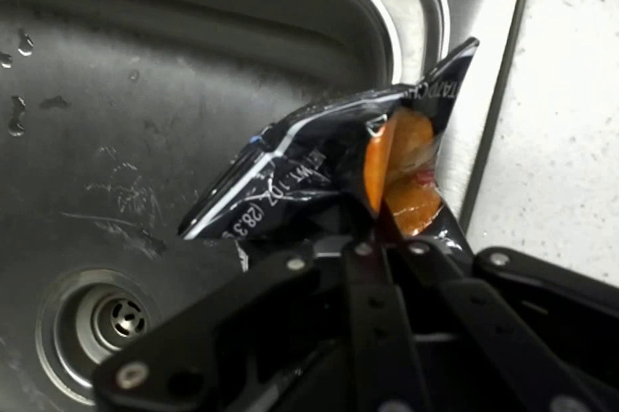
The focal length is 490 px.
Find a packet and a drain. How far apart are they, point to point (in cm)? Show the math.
Packet: pixel (337, 162), depth ≈ 15.2 cm
Drain: pixel (97, 312), depth ≈ 44.5 cm
Offset across the image ≈ 22.3 cm
Depth offset = 44.5 - 15.2 = 29.3 cm
Distance = sqrt(offset across the image^2 + depth offset^2) = sqrt(22.3^2 + 29.3^2) = 36.8 cm
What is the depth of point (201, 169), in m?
0.389
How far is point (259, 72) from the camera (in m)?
0.374
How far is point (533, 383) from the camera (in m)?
0.074
